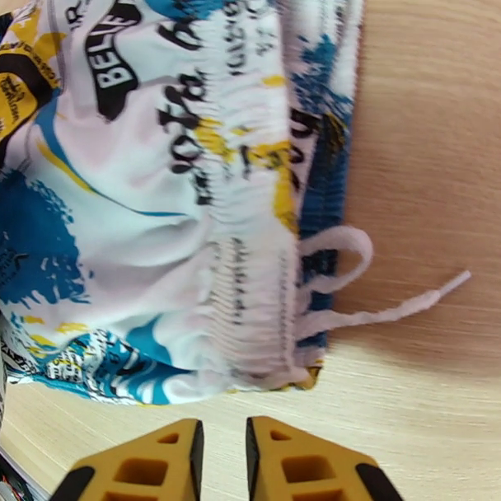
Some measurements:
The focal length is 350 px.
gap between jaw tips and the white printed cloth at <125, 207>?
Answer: roughly 73 mm
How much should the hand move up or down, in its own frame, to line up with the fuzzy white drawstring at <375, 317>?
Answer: 20 mm up
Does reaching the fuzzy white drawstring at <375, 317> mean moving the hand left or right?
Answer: right
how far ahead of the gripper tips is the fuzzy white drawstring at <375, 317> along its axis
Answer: roughly 27 mm
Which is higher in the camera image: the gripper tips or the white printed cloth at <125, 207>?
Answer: the white printed cloth at <125, 207>
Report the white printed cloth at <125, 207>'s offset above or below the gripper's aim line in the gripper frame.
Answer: 52 mm up
